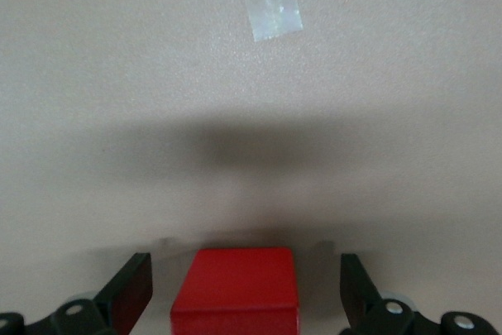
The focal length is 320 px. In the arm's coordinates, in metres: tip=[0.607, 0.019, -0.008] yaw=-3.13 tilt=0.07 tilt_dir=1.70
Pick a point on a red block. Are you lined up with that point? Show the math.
Red block: at (236, 289)
Where the gripper would land: (247, 261)
Error right in the image ≈ -0.002 m
Error up in the image ≈ 0.005 m, ignoring height (the point only appears below the landing spot because of the viewpoint)
Image right, in the arm's axes = (cos(yaw), sin(yaw)) = (cos(-3.13), sin(-3.13)) = (-1.000, -0.012)
Image up, in the arm's axes = (-sin(yaw), cos(yaw)) = (0.012, -1.000)
Move = error right × image right + error up × image up = -0.002 × (-1.000, -0.012) + 0.005 × (0.012, -1.000) = (0.002, -0.005) m
Goal = tip + move = (0.607, 0.019) + (0.002, -0.005) = (0.609, 0.014) m
Length of the move = √(0.002² + (-0.005)²) = 0.005 m
Lined up (within 0.02 m)? 0.005 < 0.02, so yes
